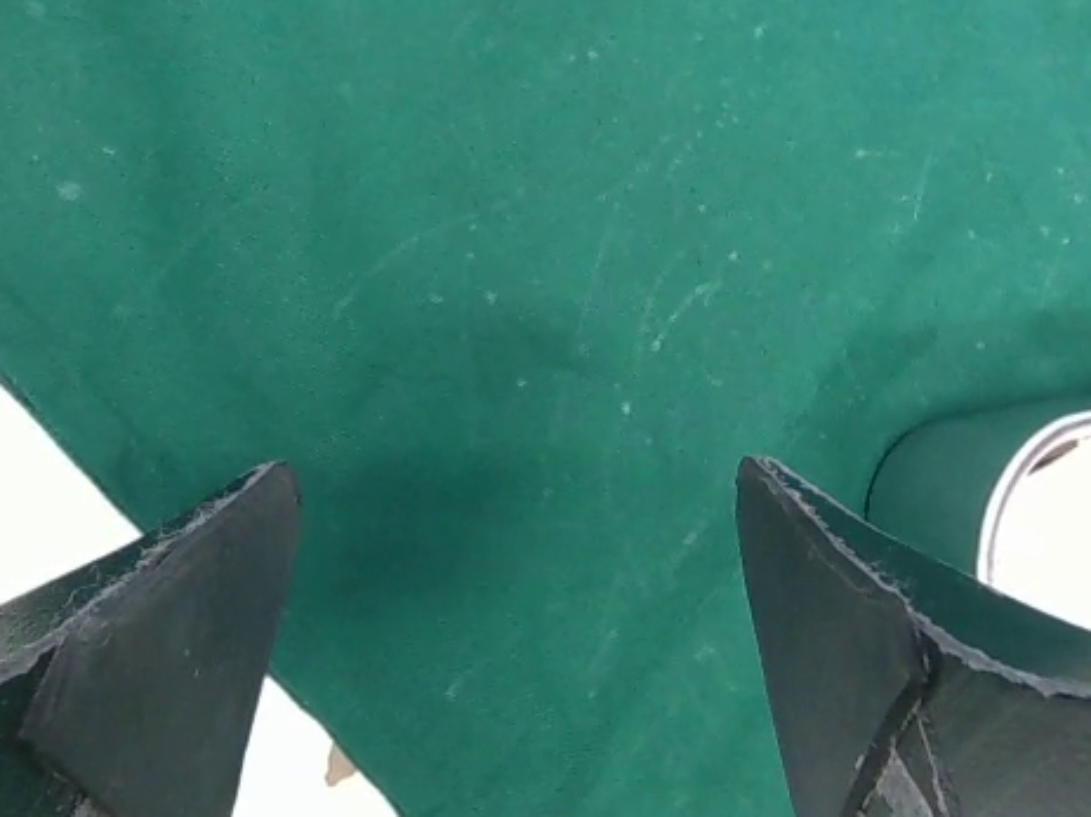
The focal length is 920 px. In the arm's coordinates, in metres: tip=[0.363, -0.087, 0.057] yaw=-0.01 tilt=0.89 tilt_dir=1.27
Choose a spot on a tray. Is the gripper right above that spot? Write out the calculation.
Tray: at (1075, 434)
Spot straight below the gripper: (457, 443)
Offset right in the image ≈ 0.136 m
Offset up in the image ≈ 0.000 m
Image right, in the arm's axes = (cos(yaw), sin(yaw)) = (cos(-0.01), sin(-0.01)) = (1.000, -0.010)
Image up, in the arm's axes = (-sin(yaw), cos(yaw)) = (0.010, 1.000)
Move = offset right × image right + offset up × image up = 0.136 × (1.000, -0.010) + 0.000 × (0.010, 1.000) = (0.136, -0.001) m
New position = tip + move = (0.363, -0.087) + (0.136, -0.001) = (0.499, -0.088) m
Distance to move = √(0.136² + (-0.001)²) = 0.136 m
Lined up (within 0.02 m)? 0.136 ≥ 0.02, so no
